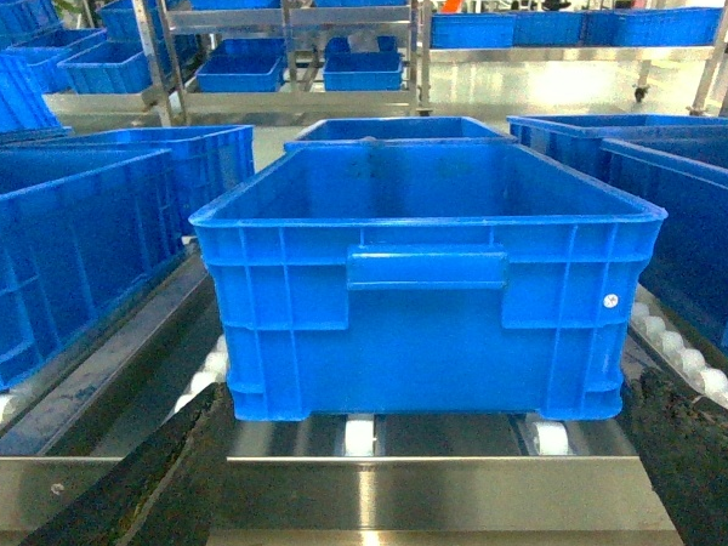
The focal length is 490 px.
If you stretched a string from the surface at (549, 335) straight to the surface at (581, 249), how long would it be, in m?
0.068
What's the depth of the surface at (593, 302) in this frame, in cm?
32.7
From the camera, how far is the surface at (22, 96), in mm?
1053
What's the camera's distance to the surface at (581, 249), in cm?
31.0
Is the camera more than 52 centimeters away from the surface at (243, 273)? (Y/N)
N.
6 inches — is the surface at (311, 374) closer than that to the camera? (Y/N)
N.
